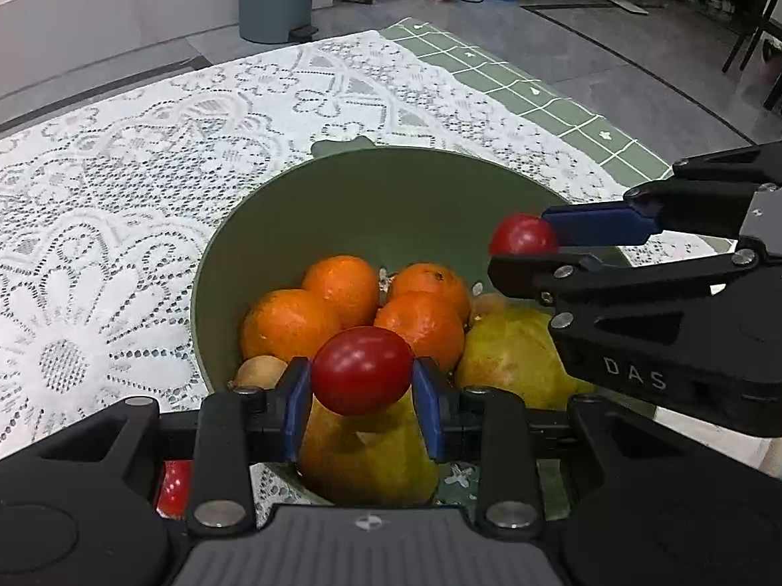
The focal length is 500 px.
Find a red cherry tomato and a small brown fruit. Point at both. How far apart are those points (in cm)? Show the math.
Red cherry tomato: at (362, 370), depth ≈ 14.3 cm
Small brown fruit: at (259, 373), depth ≈ 18.5 cm
Gap across the image ≈ 4.2 cm
Depth gap = 18.5 - 14.3 = 4.2 cm
Distance = √(gap across the image² + depth gap²) = √(4.2² + 4.2²) = 5.9 cm
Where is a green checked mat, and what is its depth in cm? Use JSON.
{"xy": [532, 88], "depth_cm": 52.2}
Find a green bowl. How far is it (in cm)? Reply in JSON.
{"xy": [339, 200], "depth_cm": 25.8}
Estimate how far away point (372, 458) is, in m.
0.168
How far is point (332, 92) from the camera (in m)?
0.462
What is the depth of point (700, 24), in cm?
292.9
